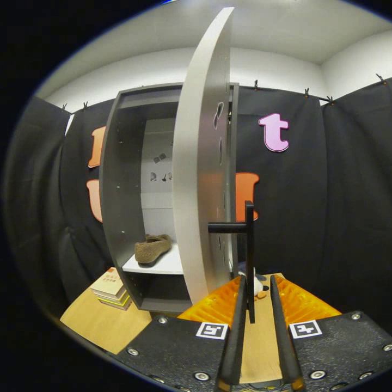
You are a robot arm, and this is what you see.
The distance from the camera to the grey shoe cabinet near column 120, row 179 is 51.0 cm.
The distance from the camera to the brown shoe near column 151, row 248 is 49.3 cm.
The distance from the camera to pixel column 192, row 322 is 7.4 cm.
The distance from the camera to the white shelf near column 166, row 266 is 48.0 cm.
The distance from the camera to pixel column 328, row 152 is 85.5 cm.
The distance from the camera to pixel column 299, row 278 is 88.2 cm.
